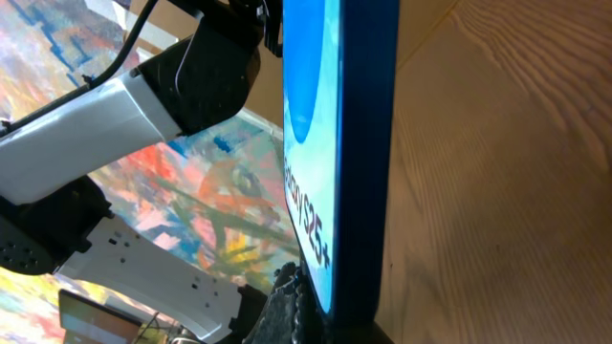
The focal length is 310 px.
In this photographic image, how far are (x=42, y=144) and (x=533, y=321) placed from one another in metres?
0.40

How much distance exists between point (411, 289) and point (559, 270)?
0.526 ft

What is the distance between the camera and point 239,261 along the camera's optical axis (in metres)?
1.34

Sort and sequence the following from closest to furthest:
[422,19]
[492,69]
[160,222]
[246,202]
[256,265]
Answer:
[492,69] → [422,19] → [246,202] → [160,222] → [256,265]

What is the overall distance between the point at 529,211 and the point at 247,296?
341 mm

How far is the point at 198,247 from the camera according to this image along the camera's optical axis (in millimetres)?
1317

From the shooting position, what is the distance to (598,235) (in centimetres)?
23.6

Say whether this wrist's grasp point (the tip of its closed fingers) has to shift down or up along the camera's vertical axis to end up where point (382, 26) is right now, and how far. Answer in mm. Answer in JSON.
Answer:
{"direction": "up", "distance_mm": 55}

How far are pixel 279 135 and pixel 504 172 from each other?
663mm

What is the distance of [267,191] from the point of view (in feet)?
3.52

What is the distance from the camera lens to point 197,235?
49.92 inches

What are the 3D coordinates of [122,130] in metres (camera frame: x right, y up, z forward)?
(-0.129, 0.029, 0.220)

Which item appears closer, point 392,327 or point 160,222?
point 392,327

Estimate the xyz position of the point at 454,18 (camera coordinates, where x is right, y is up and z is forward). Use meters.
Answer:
(0.299, 0.300, 0.606)

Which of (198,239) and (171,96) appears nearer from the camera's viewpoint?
(171,96)

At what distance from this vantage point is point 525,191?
0.30 metres

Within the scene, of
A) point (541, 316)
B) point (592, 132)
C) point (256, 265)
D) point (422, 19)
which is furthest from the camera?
point (256, 265)

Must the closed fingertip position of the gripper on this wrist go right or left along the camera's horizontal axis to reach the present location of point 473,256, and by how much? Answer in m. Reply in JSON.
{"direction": "right", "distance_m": 0.178}

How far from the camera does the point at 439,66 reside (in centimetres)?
56.9

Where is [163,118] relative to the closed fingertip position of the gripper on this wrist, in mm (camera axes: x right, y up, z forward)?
(-95, 70, 116)

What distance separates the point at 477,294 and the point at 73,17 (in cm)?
106.8

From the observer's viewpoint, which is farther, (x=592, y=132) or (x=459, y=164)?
(x=459, y=164)

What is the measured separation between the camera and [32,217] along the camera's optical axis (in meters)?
0.28

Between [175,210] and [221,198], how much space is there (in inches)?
8.52

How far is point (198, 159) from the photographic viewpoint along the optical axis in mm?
1019

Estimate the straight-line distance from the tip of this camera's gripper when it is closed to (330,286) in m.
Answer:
0.04

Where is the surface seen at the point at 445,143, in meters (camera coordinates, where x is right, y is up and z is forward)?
(0.206, 0.039, 0.449)
